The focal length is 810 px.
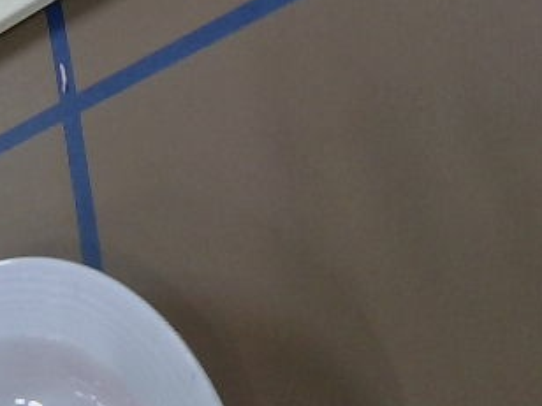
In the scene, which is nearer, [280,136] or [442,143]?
[442,143]

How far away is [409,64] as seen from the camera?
0.951 ft

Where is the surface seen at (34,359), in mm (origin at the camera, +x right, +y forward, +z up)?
(-93, 321, -61)

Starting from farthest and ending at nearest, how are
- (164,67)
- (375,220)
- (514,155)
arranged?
(164,67), (375,220), (514,155)

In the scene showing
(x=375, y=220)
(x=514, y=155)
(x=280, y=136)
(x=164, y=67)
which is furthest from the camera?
(x=164, y=67)

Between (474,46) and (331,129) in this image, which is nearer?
(474,46)

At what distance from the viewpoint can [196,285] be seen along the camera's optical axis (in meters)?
0.320

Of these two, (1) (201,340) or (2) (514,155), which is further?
(1) (201,340)

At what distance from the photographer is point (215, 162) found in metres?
0.324

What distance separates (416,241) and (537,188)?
1.69 inches

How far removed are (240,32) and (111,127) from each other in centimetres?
7.3

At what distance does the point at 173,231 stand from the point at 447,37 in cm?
13.1

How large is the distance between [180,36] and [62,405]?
6.24 inches

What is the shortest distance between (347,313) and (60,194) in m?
0.149

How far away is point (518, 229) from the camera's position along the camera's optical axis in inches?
10.35

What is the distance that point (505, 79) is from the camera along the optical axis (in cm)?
27.2

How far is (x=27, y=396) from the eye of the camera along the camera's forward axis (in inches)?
13.04

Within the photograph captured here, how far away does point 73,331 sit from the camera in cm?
30.5

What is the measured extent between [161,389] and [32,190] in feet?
0.444

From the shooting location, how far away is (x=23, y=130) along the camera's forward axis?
1.250 ft

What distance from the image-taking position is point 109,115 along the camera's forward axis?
1.168ft

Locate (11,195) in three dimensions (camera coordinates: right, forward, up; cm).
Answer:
(-12.2, 37.8, 0.3)

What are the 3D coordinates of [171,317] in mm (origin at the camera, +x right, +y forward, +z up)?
(-39, 323, -45)
